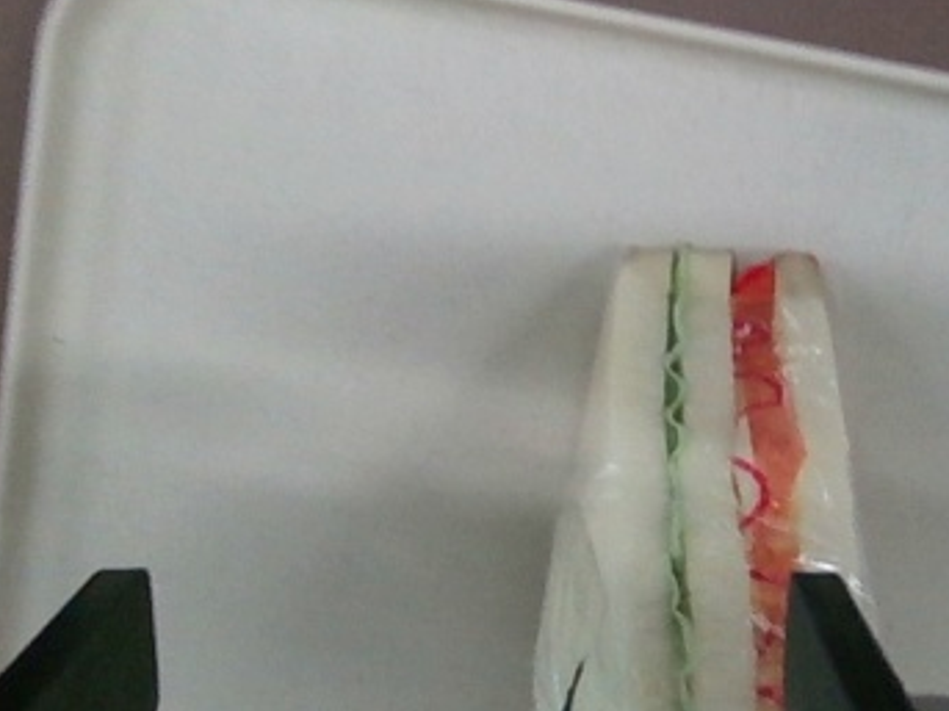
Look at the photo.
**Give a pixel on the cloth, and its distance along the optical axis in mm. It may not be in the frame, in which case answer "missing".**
missing

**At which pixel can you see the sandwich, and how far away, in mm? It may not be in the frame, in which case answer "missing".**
(682, 593), 205 millimeters

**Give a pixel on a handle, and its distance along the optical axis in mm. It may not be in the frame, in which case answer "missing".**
missing

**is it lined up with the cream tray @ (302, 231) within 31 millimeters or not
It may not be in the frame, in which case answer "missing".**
No

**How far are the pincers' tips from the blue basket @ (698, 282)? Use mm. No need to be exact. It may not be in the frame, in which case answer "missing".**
missing

